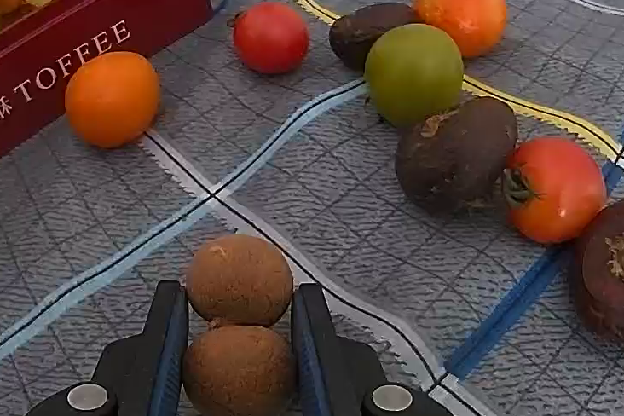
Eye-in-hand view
Moving straight at a fixed speed, which of the red tomato at (270,37) or the brown kiwi would take the camera more seconds to touch?
Answer:
The red tomato.
Asked to hand over the left-hand one of the two as seen in the picture, which would you give, the green fruit at (413,75) or the orange at (112,98)?
Answer:
The orange.
If a radar at the camera scanned the scene, which of the brown kiwi or the orange at (112,98) would give the shorter echo delay?
Answer:
The brown kiwi.
To make the brown kiwi bump the orange at (112,98) by a sideways shove, should the shove go leftward or rightward, as the camera sees it?
Answer:
Leftward.
Want the green fruit at (413,75) farther from the image centre? Push it from which side, left or right?
Answer:
Left.
